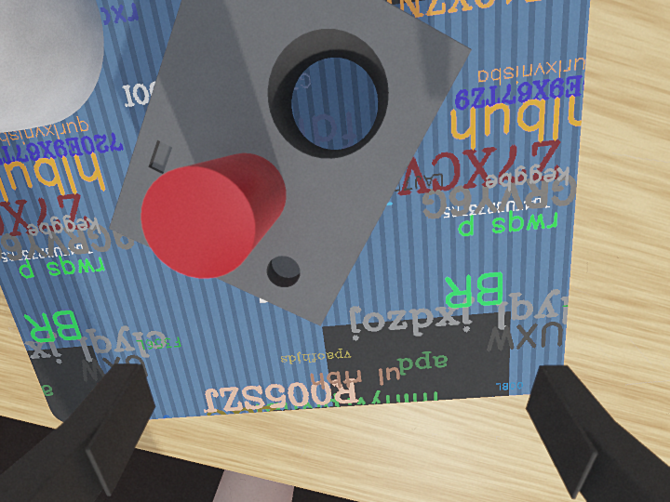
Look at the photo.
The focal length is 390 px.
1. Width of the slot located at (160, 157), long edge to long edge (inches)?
Approximately 0.3 in.
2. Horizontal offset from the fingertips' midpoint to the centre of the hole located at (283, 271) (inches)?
Approximately 1.2 in.
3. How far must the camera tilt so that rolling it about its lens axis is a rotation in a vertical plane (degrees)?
Approximately 72°.
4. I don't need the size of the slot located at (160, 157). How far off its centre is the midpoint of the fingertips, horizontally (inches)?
Approximately 4.1 in.
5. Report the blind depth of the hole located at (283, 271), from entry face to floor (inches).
Approximately 0.5 in.
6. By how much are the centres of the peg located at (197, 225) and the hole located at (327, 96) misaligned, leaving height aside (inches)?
Approximately 2.2 in.
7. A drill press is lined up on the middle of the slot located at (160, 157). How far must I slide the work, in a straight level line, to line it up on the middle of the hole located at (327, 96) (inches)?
Approximately 3.2 in.
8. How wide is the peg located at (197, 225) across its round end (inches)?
Approximately 1.4 in.
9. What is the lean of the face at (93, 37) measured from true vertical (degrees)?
Approximately 7°.
